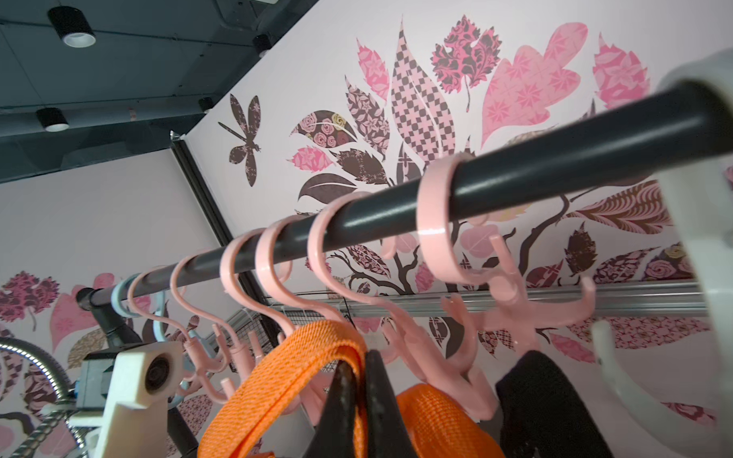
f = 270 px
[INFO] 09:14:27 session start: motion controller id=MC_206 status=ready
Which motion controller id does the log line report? The log line reports the motion controller id MC_206.
From where this photo was taken, how far away is point column 266, row 78 (cm)? No need to be exact. Just the number. 53
closer one? point column 61, row 325 / point column 623, row 211 point column 623, row 211
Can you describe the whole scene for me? A dark bar runs across the view with pink hooked hangers on it, along with a pale blue one and some whitish ones. Bright orange material shows at the bottom of the view. Behind it is a white wall decorated with patterned leaves in pink and brown and a dragonfly, with dark cylindrical lights on the ceiling above.
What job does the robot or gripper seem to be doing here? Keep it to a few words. Handling hangers on a rack
Quick one: depth of the black rail at column 527, row 162 (cm)? No need to be exact. Just the number. 9
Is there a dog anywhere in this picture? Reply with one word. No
